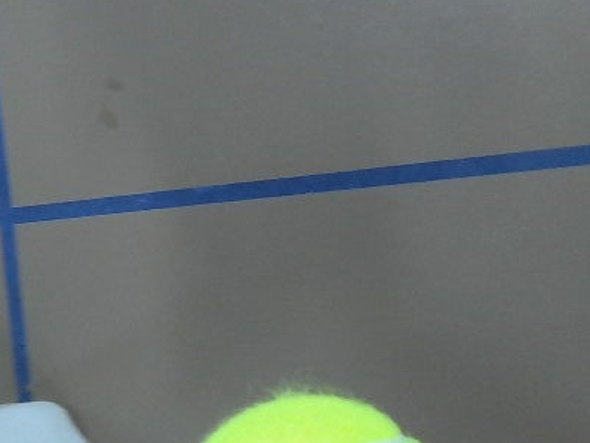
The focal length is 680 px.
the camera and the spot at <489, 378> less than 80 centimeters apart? Yep.
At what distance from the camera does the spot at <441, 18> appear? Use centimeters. Roughly 35.9 centimeters.
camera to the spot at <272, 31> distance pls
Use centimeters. Roughly 37.4 centimeters.
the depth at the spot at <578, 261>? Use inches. Roughly 13.8 inches.
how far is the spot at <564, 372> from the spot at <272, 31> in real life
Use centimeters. Roughly 23.4 centimeters.
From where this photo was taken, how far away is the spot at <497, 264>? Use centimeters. Roughly 35.7 centimeters.
